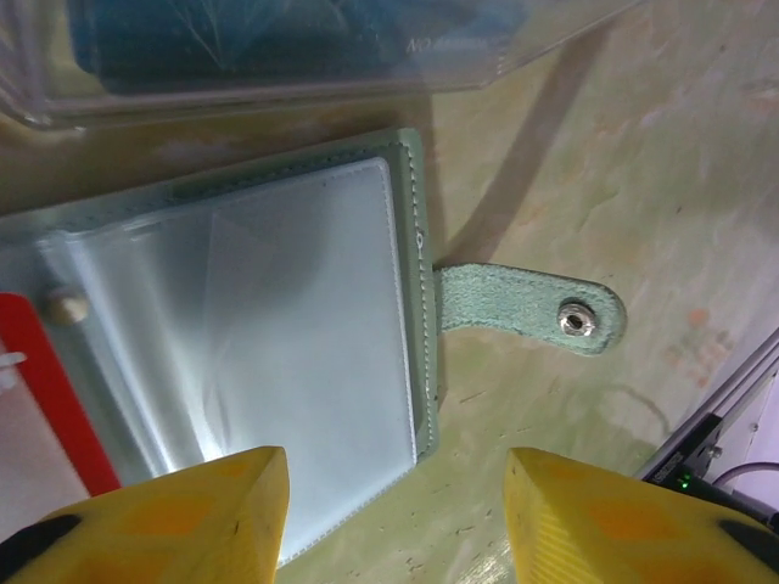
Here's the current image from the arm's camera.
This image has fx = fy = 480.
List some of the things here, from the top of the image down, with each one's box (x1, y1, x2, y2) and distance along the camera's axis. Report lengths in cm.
1. clear plastic box: [0, 0, 639, 127], 7.1 cm
2. red and white card: [0, 293, 121, 496], 7.3 cm

